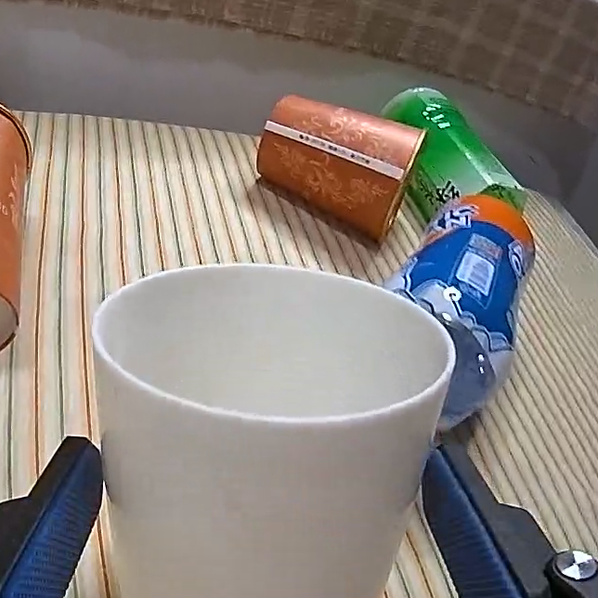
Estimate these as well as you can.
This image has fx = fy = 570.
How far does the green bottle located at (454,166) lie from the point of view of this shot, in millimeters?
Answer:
338 mm
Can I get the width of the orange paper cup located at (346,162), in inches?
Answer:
2.3 in
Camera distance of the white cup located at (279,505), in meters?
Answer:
0.089 m
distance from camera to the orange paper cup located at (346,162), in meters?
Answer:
0.296 m
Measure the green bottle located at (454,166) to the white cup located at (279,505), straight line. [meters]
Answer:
0.301 m
